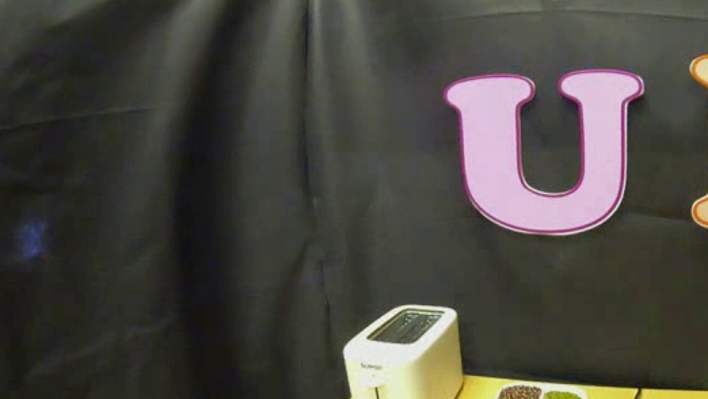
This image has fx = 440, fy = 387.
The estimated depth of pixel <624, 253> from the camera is 54.0 cm.
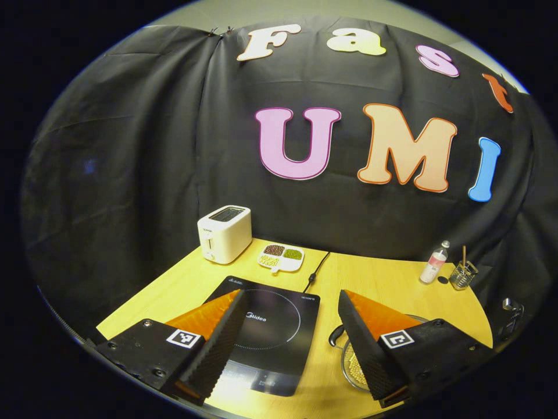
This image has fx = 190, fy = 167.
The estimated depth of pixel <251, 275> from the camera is 53.2 cm.
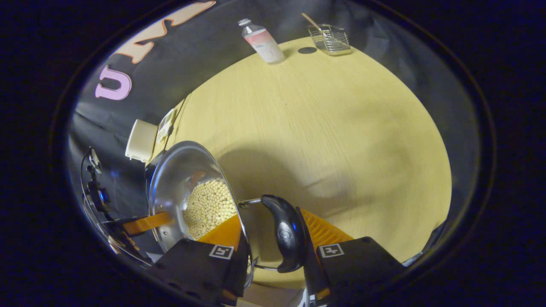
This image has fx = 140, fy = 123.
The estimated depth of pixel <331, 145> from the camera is 18.6 cm.
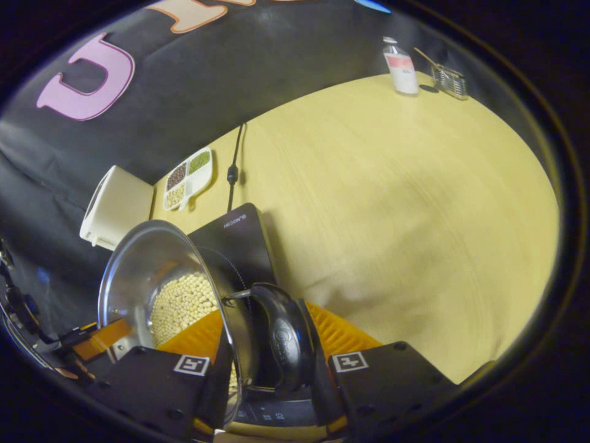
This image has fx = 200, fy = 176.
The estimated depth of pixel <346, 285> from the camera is 20.8 cm.
